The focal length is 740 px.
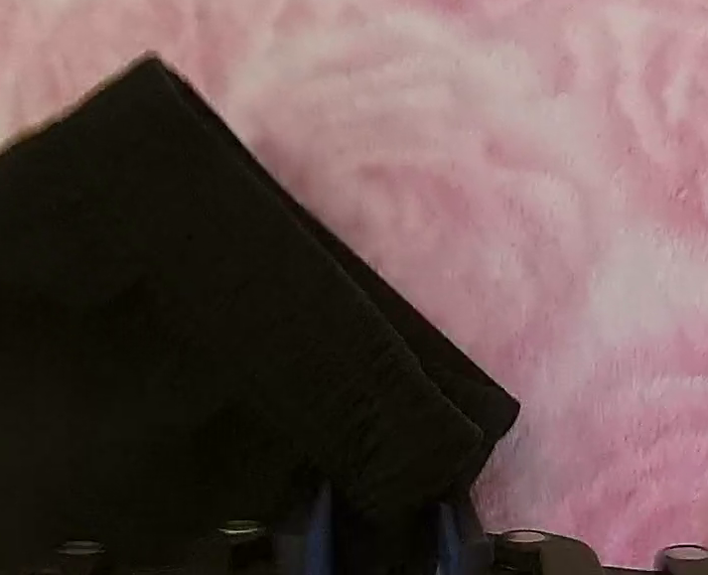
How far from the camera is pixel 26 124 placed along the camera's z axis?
0.992 ft

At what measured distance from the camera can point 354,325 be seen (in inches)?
6.04

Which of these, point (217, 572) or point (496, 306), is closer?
point (217, 572)

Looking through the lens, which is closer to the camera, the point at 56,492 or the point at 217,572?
the point at 217,572

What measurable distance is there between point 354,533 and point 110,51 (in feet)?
0.808

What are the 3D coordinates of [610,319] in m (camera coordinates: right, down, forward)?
(0.066, 0.008, 0.186)

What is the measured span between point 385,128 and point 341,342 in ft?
0.340

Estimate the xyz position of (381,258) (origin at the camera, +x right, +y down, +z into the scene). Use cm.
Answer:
(0.8, -0.8, 21.4)

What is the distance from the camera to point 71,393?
0.177m

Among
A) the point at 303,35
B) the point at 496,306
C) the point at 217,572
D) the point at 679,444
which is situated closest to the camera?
the point at 217,572

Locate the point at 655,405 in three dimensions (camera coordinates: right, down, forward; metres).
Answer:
(0.075, 0.029, 0.173)

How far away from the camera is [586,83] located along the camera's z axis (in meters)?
0.221

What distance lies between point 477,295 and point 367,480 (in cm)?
7.4

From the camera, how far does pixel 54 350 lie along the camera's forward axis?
181 mm

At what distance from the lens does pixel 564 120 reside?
0.217 m

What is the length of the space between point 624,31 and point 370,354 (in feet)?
0.493

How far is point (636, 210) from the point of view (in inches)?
7.76

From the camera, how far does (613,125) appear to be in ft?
0.691

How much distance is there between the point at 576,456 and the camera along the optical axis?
17.3 centimetres

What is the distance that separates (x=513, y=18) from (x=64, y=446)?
0.195 metres

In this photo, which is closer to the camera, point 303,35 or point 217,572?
point 217,572

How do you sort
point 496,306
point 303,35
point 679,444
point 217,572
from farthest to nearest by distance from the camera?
point 303,35 > point 496,306 > point 679,444 > point 217,572

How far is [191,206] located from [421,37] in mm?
120
